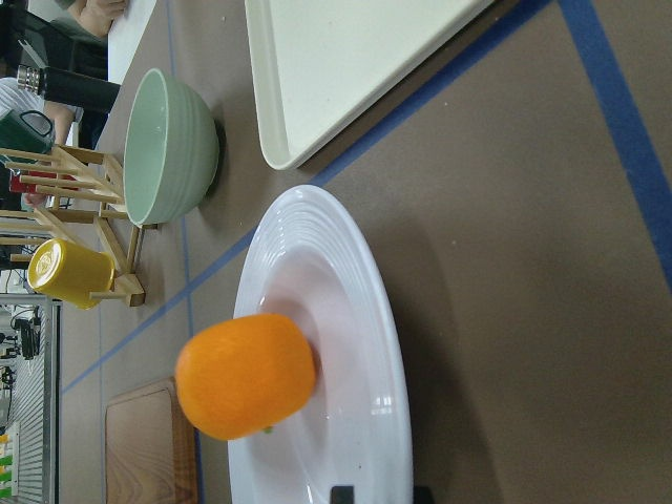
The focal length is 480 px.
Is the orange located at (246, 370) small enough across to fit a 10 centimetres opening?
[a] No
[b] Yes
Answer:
b
